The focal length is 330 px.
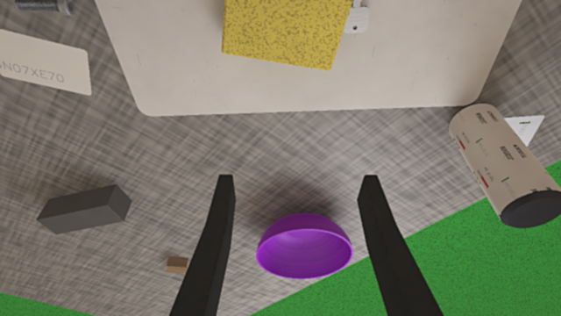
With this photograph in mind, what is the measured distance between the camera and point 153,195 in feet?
1.559

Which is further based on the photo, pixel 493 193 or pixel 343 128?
pixel 343 128

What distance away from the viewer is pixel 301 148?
16.37 inches

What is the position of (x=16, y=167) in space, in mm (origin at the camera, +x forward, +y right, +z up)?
(432, -344, -12)

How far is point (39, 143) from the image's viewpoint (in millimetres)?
405

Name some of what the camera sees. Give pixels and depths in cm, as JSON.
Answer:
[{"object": "bolt", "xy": [47, 5], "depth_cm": 28.2}, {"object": "can", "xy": [505, 168], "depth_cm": 30.3}, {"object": "bowl", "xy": [304, 247], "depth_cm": 55.7}, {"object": "card", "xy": [44, 62], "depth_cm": 33.0}, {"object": "key", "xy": [357, 17], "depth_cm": 30.1}, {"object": "block", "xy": [85, 210], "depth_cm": 43.7}]

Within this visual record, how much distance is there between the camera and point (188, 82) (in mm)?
348

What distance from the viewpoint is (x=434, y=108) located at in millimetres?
375

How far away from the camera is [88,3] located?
293mm

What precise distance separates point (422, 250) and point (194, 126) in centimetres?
234.7

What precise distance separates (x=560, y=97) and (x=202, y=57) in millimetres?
390

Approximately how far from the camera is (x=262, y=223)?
526mm

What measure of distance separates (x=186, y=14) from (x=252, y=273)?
49.1 cm

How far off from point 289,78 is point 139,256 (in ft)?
1.452

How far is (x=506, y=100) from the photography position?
369 mm

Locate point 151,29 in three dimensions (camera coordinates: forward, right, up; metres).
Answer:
(0.309, -0.120, 0.119)

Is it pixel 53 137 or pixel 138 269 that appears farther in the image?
pixel 138 269
